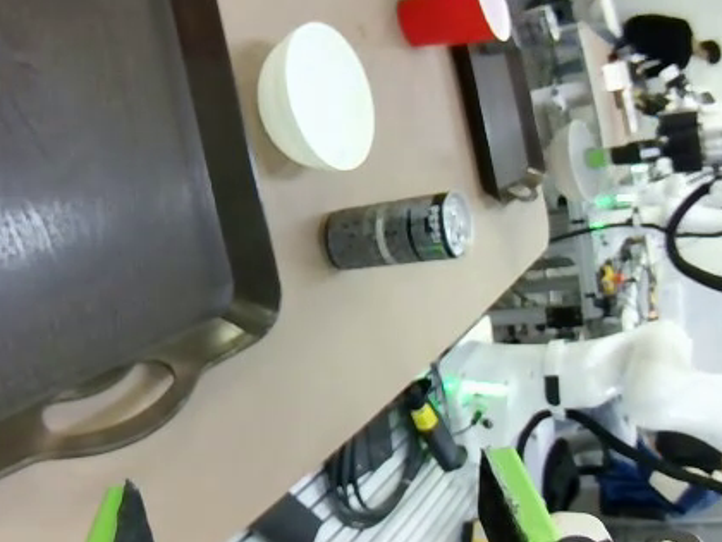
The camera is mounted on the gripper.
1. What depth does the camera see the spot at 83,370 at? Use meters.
0.304 meters
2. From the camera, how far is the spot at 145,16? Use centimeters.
35.3 centimeters
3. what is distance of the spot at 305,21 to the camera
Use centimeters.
51.3 centimeters
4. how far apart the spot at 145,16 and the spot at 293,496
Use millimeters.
523 millimeters
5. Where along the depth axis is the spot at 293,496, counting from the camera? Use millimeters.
667 millimeters
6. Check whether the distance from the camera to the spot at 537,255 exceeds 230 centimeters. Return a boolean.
false
